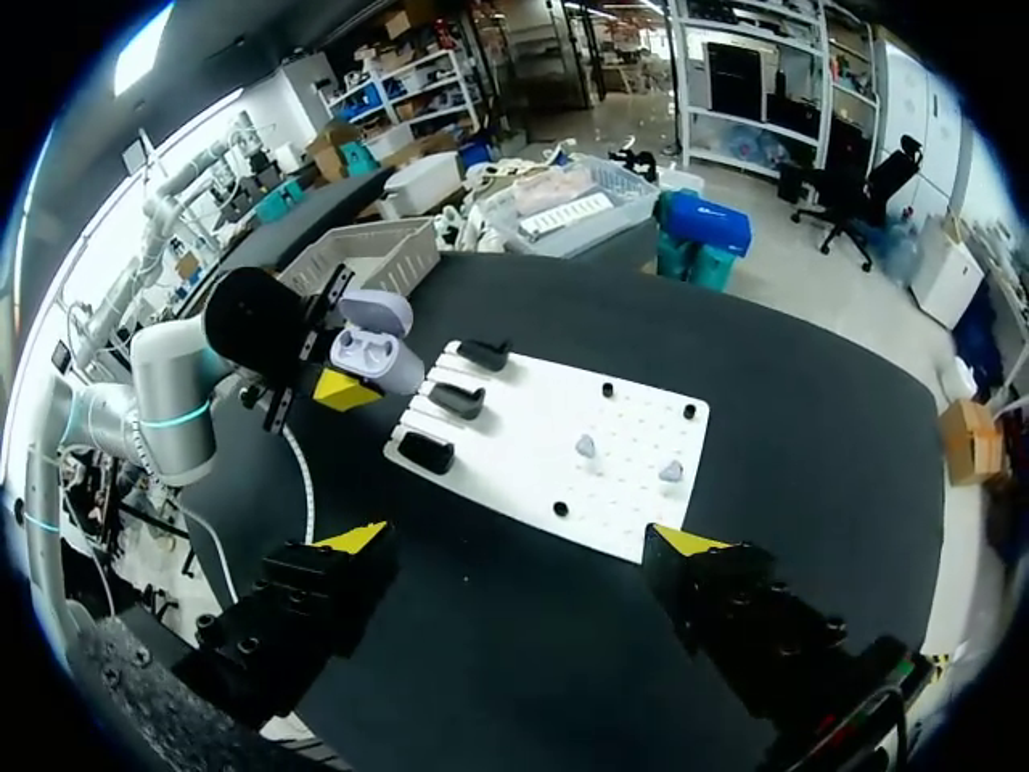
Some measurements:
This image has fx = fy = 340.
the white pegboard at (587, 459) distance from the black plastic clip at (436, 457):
13.4 centimeters
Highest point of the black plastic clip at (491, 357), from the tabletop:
3.9 centimeters
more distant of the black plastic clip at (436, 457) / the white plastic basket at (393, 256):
the white plastic basket
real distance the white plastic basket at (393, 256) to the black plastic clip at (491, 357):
23.8 centimeters
